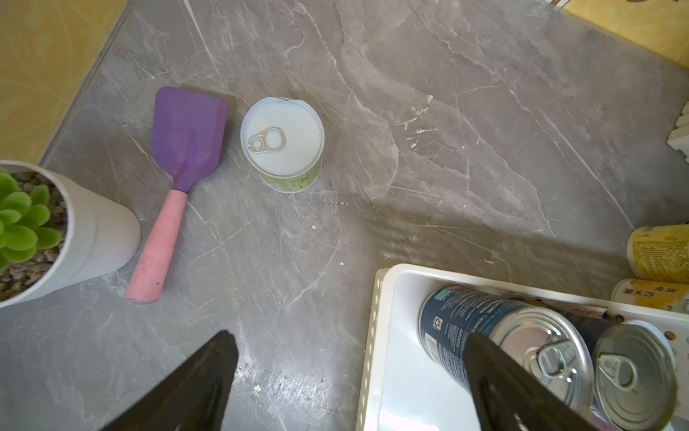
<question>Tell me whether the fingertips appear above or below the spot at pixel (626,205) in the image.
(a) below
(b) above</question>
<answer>(a) below</answer>
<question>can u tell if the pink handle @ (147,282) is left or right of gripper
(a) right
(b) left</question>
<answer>(b) left</answer>
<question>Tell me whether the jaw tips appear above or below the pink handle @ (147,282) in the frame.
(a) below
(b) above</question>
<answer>(a) below</answer>
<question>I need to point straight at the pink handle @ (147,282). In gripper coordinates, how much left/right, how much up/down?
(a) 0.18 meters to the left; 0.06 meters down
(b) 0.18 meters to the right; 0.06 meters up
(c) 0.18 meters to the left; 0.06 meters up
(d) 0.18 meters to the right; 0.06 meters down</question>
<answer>(a) 0.18 meters to the left; 0.06 meters down</answer>
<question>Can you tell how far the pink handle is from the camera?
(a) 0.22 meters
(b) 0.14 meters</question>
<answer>(a) 0.22 meters</answer>
